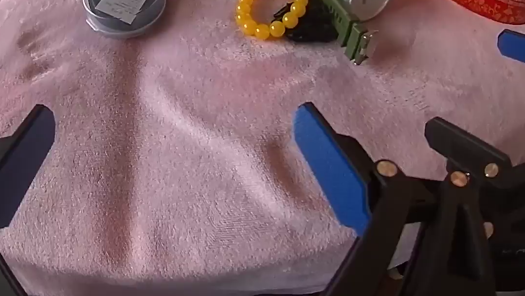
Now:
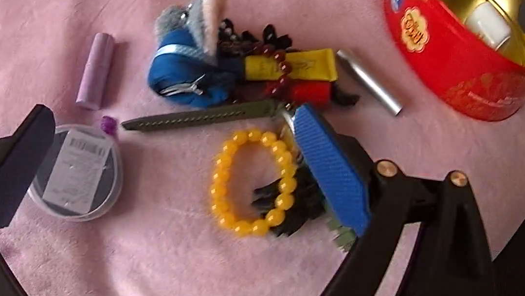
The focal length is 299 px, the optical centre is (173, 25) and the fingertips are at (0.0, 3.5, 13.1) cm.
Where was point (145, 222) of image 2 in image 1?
[179, 34]
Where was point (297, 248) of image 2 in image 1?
[313, 58]
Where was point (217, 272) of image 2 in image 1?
[239, 68]
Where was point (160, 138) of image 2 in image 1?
out of view
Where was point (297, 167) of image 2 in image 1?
out of view
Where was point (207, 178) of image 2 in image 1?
[235, 3]
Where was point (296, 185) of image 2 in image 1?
[308, 0]
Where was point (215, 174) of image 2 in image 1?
out of view
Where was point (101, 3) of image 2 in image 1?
out of view
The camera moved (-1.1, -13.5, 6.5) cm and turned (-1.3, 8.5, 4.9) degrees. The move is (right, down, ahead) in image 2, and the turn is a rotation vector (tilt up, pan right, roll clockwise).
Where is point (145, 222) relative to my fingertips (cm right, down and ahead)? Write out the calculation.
In image 1: (179, 34)
Lens distortion: too large to triangulate
Estimated depth: about 17.6 cm
Right of the camera: about -2.0 cm
Down from the camera: about 13.8 cm
From the fingertips = (right, down, depth) - fingertips = (-2.0, 13.8, 17.6) - (0.0, 3.5, 13.1) = (-2.0, 10.3, 4.5) cm
Would the fingertips close on that exact spot? no
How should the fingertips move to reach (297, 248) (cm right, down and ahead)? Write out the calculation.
In image 1: (313, 58)
Lens distortion: too large to triangulate
Estimated depth: about 14.3 cm
Right of the camera: about 8.2 cm
Down from the camera: about 14.6 cm
From the fingertips = (right, down, depth) - fingertips = (8.2, 14.6, 14.3) - (0.0, 3.5, 13.1) = (8.2, 11.1, 1.2) cm
Would the fingertips close on that exact spot? no
